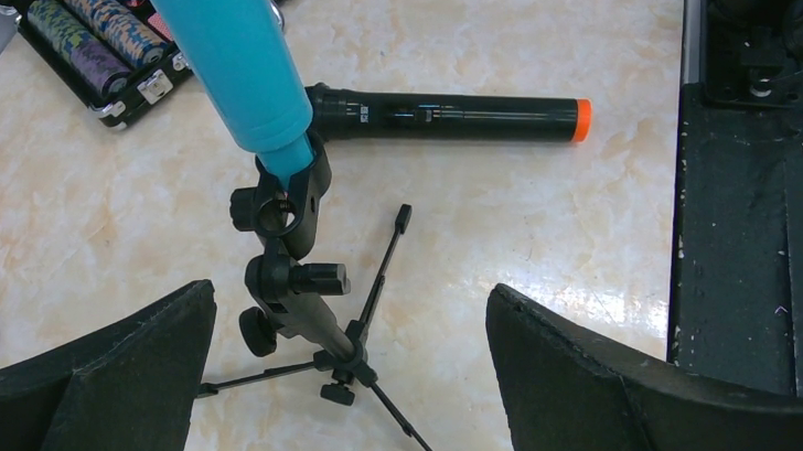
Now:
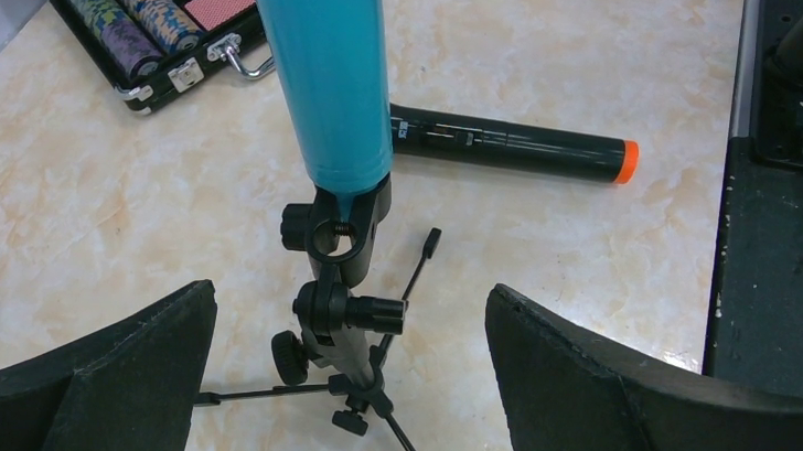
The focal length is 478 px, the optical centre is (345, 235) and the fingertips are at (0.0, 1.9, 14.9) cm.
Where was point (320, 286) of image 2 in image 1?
[265, 259]
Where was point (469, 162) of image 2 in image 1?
[433, 138]
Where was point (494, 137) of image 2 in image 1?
[452, 111]
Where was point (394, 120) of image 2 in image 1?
[354, 104]
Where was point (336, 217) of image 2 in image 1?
[280, 196]
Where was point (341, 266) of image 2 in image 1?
[285, 239]
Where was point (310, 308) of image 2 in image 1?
[257, 279]
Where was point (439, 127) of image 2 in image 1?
[399, 107]
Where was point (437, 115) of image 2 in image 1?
[398, 96]
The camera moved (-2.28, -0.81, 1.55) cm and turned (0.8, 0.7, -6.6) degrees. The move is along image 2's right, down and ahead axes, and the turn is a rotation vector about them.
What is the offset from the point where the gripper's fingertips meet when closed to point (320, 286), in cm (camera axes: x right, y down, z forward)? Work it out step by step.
Match in image 1: (265, 259)
Lens distortion: small
With the camera's turn undone = (265, 259) rotated by (-0.8, -0.7, 6.6) degrees = (256, 256)
Shift in x = 256 - 320 = -64 px
Pixels from centre = 256 - 345 = -89 px
Depth = (focal length · move right - pixels from centre · move ahead) / shift = (478 · (-2.28) - (-89) · 1.55) / (-64) = (-1089.84 - (-137.95)) / (-64) = -951.89 / (-64) = 14.9 cm
Right of the camera = (x - centre x) · depth / focal length = (320 - 345) · 14.9 / 478 = -0.8 cm
Down from the camera = (y - centre y) · depth / focal length = (286 - 235) · 14.9 / 478 = 1.6 cm
Offset = (right, down, depth) - fingertips = (-0.8, 1.6, 14.9) - (0.0, 1.9, 14.9) = (-0.8, -0.3, 0.0) cm
Between the fingers? yes
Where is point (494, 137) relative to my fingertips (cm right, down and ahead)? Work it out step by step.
Match in image 1: (452, 111)
Lens distortion: small
With the camera's turn undone = (452, 111) rotated by (-0.8, -0.7, 6.6) degrees = (459, 131)
Shift in x = 459 - 494 = -35 px
Pixels from centre = 459 - 345 = 114 px
Depth = (focal length · move right - pixels from centre · move ahead) / shift = (478 · (-2.28) - 114 · 1.55) / (-35) = (-1089.84 - 176.7) / (-35) = -1266.54 / (-35) = 36.2 cm
Right of the camera = (x - centre x) · depth / focal length = (494 - 345) · 36.2 / 478 = 11.3 cm
Down from the camera = (y - centre y) · depth / focal length = (137 - 235) · 36.2 / 478 = -7.4 cm
Offset = (right, down, depth) - fingertips = (11.3, -7.4, 36.2) - (0.0, 1.9, 14.9) = (11.3, -9.3, 21.3) cm
Between the fingers? no
